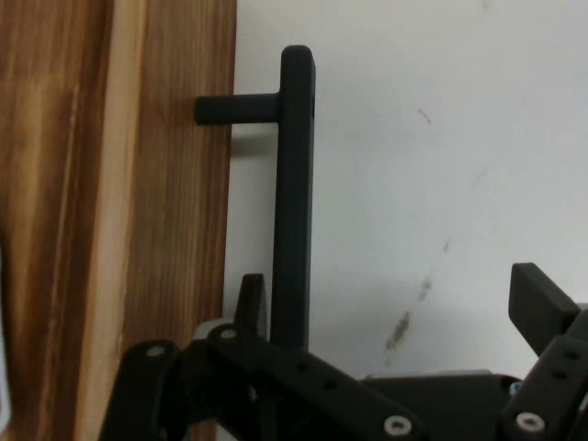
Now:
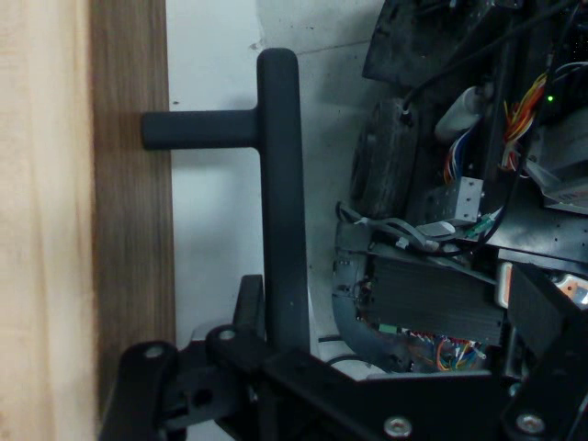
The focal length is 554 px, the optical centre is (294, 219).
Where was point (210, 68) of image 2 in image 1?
out of view
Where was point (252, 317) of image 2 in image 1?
on the gripper
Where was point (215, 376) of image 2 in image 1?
moved
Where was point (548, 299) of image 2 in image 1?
on the gripper
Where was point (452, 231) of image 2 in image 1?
out of view
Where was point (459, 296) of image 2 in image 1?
out of view
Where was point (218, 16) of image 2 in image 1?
out of view
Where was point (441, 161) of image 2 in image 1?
out of view
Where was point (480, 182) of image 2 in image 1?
out of view
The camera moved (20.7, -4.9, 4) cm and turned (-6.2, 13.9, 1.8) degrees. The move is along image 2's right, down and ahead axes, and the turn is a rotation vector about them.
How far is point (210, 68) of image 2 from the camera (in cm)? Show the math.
Match in image 1: out of view, so can't triangulate
Depth ≈ 25.8 cm
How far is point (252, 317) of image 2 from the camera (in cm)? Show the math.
Match in image 1: it moves with the camera, so can't triangulate
Depth ≈ 15.3 cm
